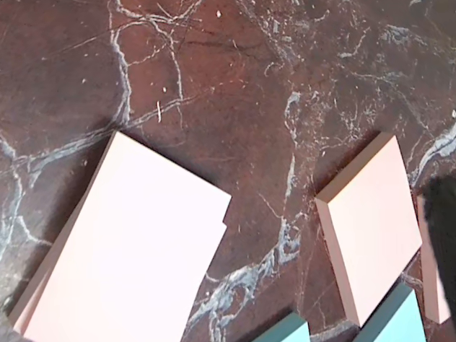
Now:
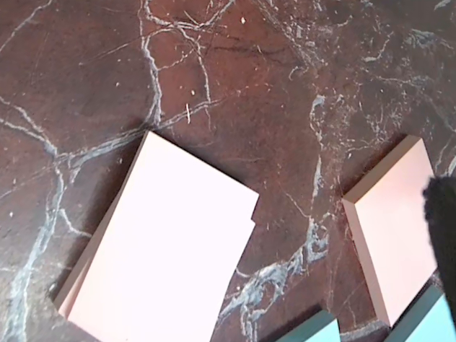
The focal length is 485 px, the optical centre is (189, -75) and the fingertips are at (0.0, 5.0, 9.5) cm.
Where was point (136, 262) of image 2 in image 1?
[101, 271]
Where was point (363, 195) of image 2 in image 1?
[336, 193]
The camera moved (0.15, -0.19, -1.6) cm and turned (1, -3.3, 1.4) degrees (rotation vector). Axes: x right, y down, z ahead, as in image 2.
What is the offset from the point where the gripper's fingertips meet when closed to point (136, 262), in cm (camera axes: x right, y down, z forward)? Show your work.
Same point in image 1: (101, 271)
Lens distortion: small
With the camera's turn undone = (101, 271) rotated by (-1, 3.3, -1.4) degrees = (137, 283)
Shift in y = 283 - 262 = 21 px
Pixels from centre = 283 - (-75) = 358 px
Depth = (focal length * move down - pixels from centre * move ahead) / shift = (485 * (-0.19) - 358 * (-1.6)) / 21 = (-92.15 - (-572.8)) / 21 = 480.65 / 21 = 22.9 cm
Right of the camera: about -2.5 cm
Down from the camera: about 14.9 cm
Offset = (right, down, depth) - fingertips = (-2.5, 14.9, 22.9) - (0.0, 5.0, 9.5) = (-2.5, 9.9, 13.4) cm
If I closed now, would that point be between the fingertips? no
